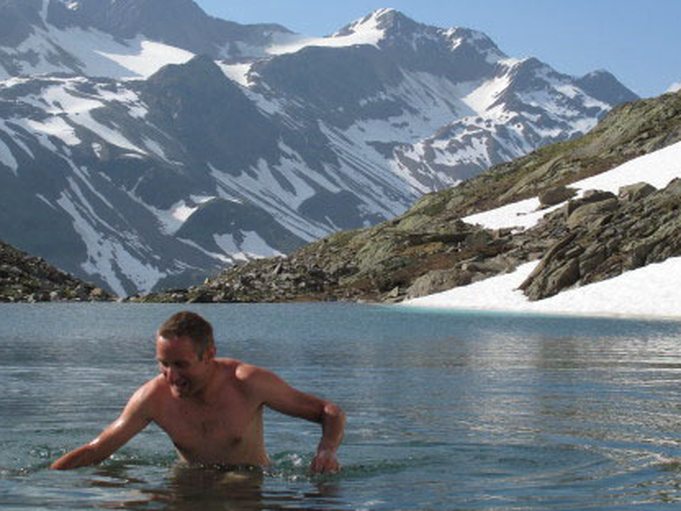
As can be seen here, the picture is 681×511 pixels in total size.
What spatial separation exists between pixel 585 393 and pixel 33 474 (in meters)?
12.0

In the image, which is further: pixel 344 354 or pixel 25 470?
pixel 344 354

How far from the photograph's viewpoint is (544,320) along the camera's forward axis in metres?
55.3

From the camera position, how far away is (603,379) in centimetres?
2357

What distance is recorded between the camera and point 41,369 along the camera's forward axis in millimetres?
27264

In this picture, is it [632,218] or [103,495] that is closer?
[103,495]

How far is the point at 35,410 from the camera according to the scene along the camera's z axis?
1837 cm

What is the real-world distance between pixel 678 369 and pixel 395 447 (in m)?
13.9

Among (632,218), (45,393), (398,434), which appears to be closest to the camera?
(398,434)

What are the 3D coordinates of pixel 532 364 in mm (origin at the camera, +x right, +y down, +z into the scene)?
(5182, 2929, 28240)

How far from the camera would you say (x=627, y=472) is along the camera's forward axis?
38.5 feet

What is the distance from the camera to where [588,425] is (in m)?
16.0

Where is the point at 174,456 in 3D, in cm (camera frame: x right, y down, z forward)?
(-207, 249, 1311)

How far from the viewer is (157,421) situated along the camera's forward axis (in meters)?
11.6

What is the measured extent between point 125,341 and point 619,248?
41.6 meters

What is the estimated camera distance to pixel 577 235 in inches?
3014

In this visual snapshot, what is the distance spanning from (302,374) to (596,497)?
16100mm

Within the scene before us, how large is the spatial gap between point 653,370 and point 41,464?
17.0m

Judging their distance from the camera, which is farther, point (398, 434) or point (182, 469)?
point (398, 434)

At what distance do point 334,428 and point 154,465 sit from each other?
270 centimetres

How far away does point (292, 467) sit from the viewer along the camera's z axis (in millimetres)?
12297

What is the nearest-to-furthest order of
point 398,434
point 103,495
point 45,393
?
point 103,495 → point 398,434 → point 45,393

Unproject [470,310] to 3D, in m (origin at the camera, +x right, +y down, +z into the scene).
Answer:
(9.08, 3.82, 73.05)
